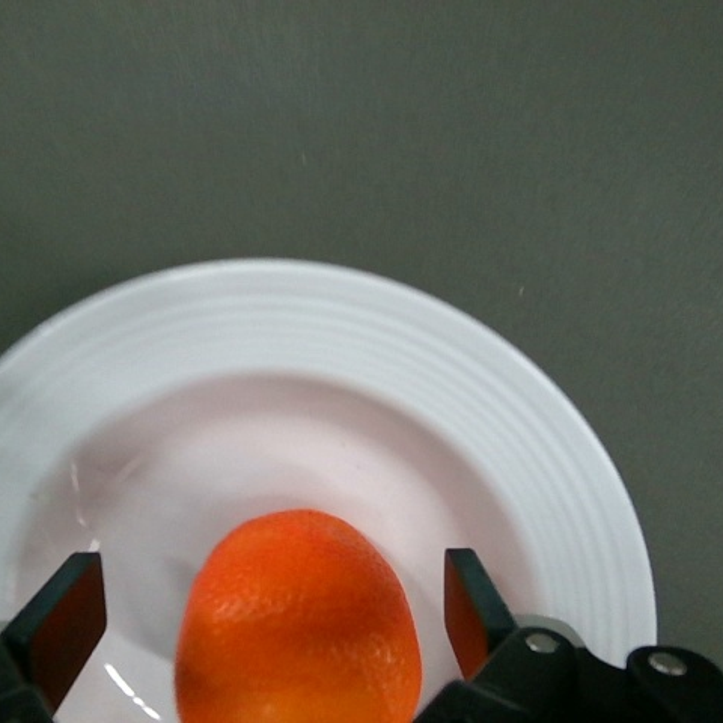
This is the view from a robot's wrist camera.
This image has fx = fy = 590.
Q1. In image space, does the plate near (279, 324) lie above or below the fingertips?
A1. above

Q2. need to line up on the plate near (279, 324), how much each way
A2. 0.1 cm to the right and 7.4 cm up

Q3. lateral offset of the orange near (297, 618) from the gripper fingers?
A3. 0.7 cm to the right

